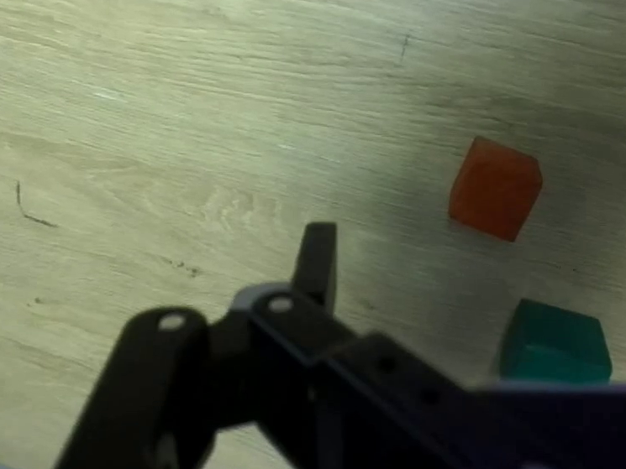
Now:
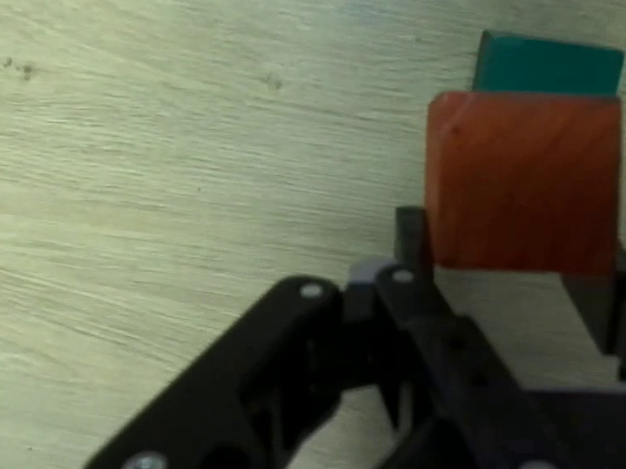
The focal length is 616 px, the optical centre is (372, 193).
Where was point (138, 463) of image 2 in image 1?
on the gripper
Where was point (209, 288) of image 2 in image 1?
hidden
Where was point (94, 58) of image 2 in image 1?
[241, 272]
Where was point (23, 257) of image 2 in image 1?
hidden
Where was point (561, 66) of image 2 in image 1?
[570, 371]
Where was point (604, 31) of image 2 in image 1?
[606, 314]
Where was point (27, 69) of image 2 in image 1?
[191, 271]
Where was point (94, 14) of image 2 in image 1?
[245, 246]
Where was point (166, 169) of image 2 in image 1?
hidden
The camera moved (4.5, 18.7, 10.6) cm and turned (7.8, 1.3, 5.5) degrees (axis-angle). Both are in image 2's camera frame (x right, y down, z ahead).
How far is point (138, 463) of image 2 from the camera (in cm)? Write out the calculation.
In image 1: it moves with the camera, so can't triangulate
Depth ≈ 7.8 cm
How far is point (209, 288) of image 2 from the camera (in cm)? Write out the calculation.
In image 1: hidden, so can't triangulate
Depth ≈ 32.8 cm
